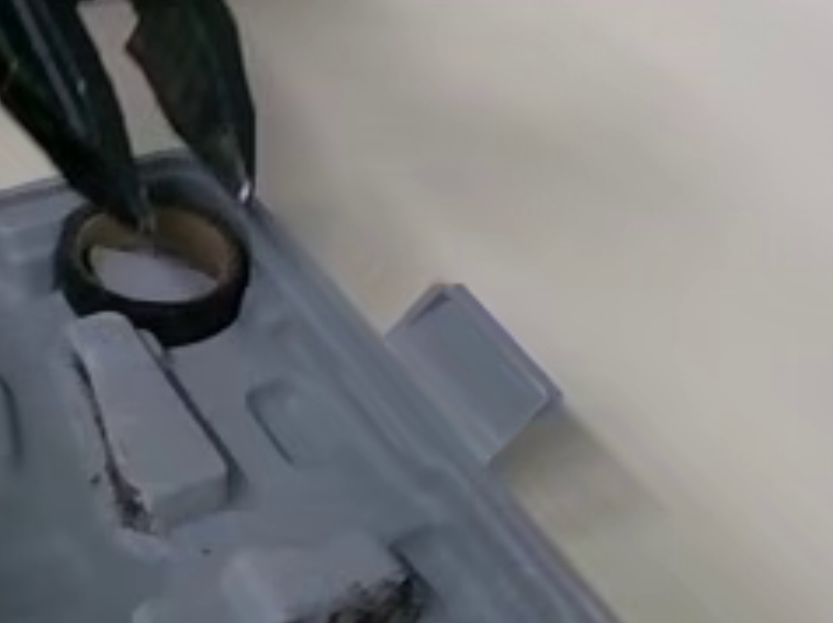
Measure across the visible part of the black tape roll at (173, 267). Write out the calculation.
Physical size ~ 4.3 cm
Edge pixels: (65, 229), (243, 293)
Apparent size = sqrt((243 - 65)**2 + (293 - 229)**2) = 189 px
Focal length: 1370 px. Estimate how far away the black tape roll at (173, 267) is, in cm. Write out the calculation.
Distance = focal length * physical size / apparent size = 1370 * 4.3 / 189 = 31.2 cm
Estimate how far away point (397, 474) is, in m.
0.269
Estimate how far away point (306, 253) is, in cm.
30.6
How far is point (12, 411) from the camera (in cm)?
28.1
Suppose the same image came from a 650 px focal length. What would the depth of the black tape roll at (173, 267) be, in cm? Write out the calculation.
Distance = focal length * physical size / apparent size = 650 * 4.3 / 189 = 14.8 cm
